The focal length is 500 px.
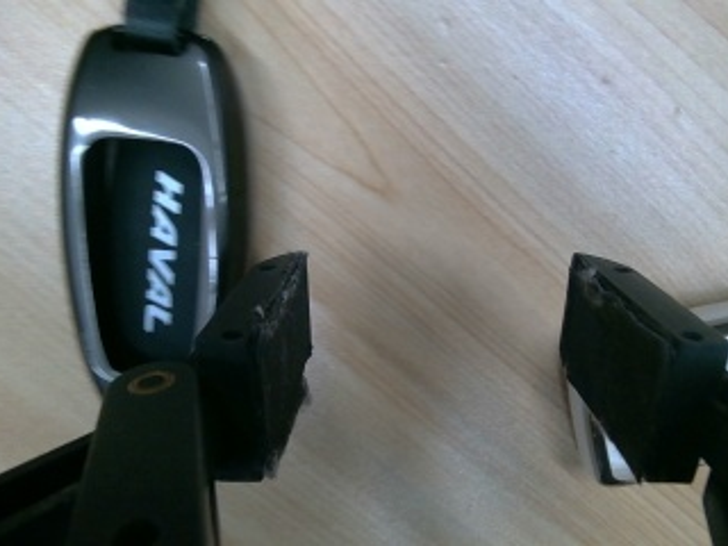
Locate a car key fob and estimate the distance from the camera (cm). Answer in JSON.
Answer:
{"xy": [149, 194], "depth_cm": 11.4}

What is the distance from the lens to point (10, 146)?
12.4 cm

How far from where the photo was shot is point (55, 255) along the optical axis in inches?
5.07

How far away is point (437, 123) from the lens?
12.1 centimetres

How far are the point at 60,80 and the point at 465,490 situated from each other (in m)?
0.148

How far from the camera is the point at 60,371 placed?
13.5 centimetres

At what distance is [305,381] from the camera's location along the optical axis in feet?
0.437

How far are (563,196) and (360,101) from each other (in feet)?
0.185

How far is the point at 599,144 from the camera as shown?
120mm

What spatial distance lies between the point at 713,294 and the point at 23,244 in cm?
18.0

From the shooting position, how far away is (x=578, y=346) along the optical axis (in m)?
0.095

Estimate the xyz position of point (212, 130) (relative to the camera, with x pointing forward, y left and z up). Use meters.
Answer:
(0.105, 0.031, 0.030)

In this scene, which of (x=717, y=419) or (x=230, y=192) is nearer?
(x=717, y=419)

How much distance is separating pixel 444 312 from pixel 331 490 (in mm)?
60

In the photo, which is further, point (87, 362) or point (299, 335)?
point (87, 362)

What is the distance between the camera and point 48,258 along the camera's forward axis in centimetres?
12.9

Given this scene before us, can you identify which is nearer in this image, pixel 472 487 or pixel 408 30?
pixel 408 30

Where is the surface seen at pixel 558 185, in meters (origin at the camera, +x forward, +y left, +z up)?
(0.123, -0.050, 0.022)
